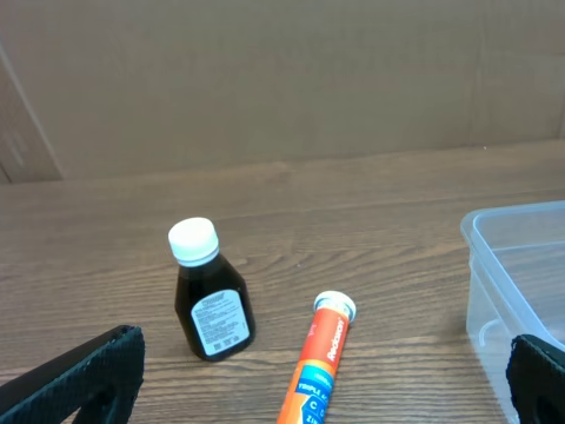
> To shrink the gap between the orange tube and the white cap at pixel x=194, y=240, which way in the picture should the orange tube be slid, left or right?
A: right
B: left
B
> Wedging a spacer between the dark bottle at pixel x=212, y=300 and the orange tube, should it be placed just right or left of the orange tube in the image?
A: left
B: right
A
